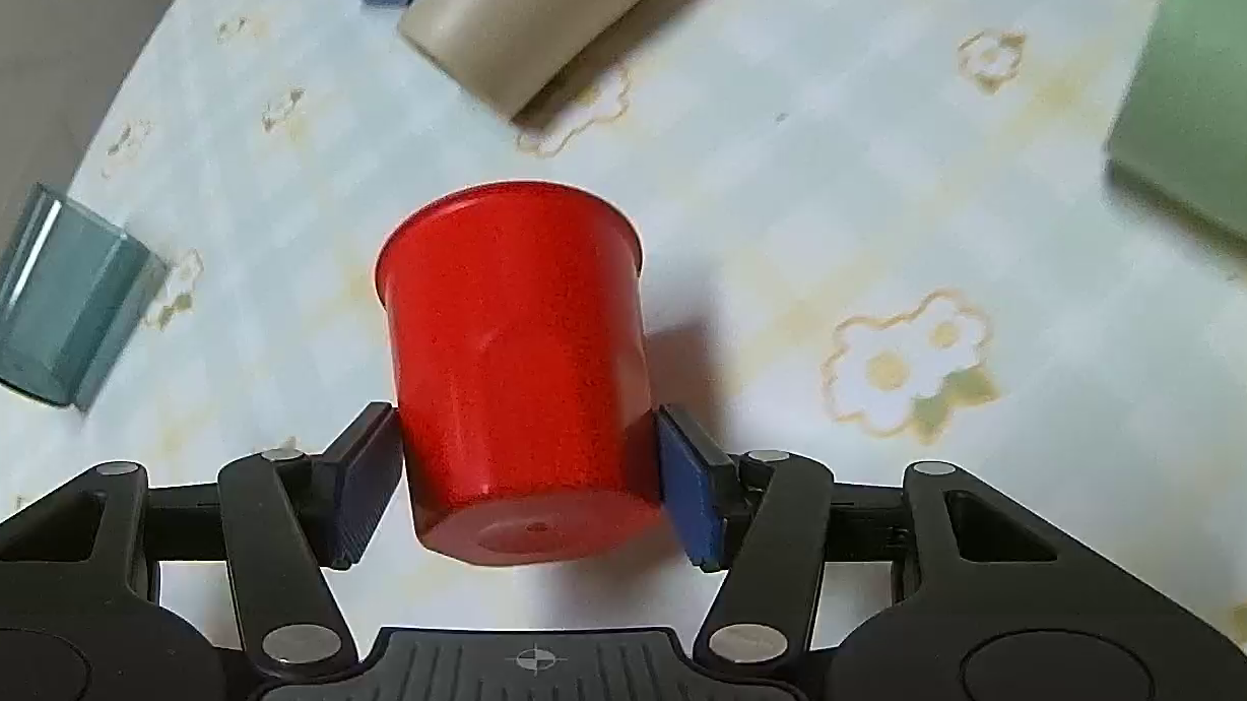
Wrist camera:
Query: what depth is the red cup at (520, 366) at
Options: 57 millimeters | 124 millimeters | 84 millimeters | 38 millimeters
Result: 124 millimeters
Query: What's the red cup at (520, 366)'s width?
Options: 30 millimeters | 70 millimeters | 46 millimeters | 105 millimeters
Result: 46 millimeters
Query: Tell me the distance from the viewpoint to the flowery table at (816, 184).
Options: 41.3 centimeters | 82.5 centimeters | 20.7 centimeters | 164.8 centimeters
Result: 20.7 centimeters
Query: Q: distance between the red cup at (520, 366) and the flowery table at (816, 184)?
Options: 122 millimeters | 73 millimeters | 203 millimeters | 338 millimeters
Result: 122 millimeters
